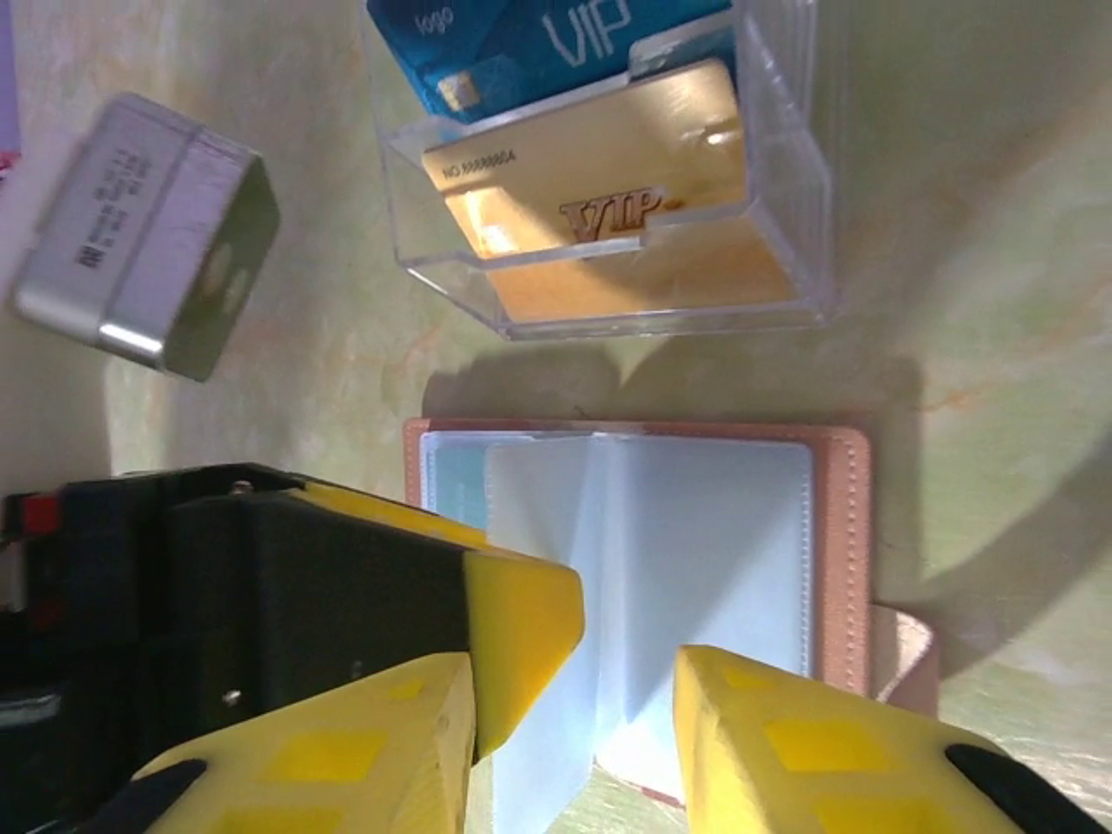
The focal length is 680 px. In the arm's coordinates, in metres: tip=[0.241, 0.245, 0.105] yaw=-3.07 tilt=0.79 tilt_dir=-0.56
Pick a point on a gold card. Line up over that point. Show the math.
Gold card: pixel (591, 200)
Going straight down, the gripper lands at: (797, 571)
Offset right in the picture ≈ -0.039 m
Offset up in the picture ≈ 0.089 m
Picture right, in the arm's axes = (cos(yaw), sin(yaw)) = (cos(-3.07), sin(-3.07)) = (-0.997, -0.072)
Picture up, in the arm's axes = (-sin(yaw), cos(yaw)) = (0.072, -0.997)
Move = offset right × picture right + offset up × picture up = -0.039 × (-0.997, -0.072) + 0.089 × (0.072, -0.997) = (0.045, -0.086) m
Target = tip + move = (0.241, 0.245) + (0.045, -0.086) = (0.286, 0.159) m
Length of the move = √(0.045² + (-0.086)²) = 0.097 m
Lined up before the move (within 0.02 m)? 0.097 ≥ 0.02, so no
